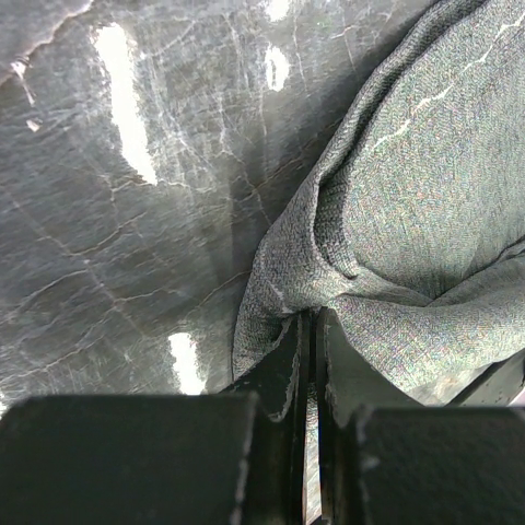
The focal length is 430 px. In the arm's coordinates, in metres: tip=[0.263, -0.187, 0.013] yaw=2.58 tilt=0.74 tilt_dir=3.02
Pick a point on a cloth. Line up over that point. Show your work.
Cloth: pixel (457, 172)
Where the gripper would land: (298, 305)
Offset right in the image: about 0.086 m
Offset up in the image: about 0.028 m
Image right, in the arm's axes = (cos(yaw), sin(yaw)) = (cos(2.58), sin(2.58)) = (-0.846, 0.533)
Image up, in the arm's axes = (-sin(yaw), cos(yaw)) = (-0.533, -0.846)
Move = offset right * image right + offset up * image up = 0.086 * (-0.846, 0.533) + 0.028 * (-0.533, -0.846) = (-0.088, 0.022) m
New position = tip + move = (0.263, -0.187) + (-0.088, 0.022) = (0.175, -0.165) m
Length of the move = sqrt((-0.088)^2 + 0.022^2) = 0.091 m
Lined up before the move (within 0.02 m)? 0.091 >= 0.02, so no
